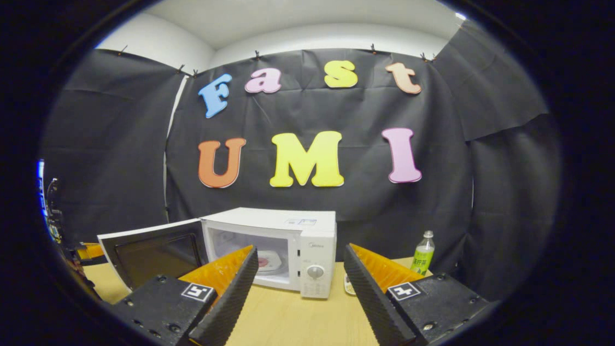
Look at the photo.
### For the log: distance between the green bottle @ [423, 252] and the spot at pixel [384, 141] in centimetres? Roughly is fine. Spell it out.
Sixty centimetres

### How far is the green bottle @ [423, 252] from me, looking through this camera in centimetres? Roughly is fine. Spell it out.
Thirty-nine centimetres

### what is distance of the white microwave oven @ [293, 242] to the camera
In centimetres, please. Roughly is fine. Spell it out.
Forty-one centimetres

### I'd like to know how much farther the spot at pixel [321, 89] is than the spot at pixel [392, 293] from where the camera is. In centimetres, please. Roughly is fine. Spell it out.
Eighty-two centimetres

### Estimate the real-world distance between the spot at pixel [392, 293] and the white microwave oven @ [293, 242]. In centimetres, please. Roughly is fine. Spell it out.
Thirty-eight centimetres

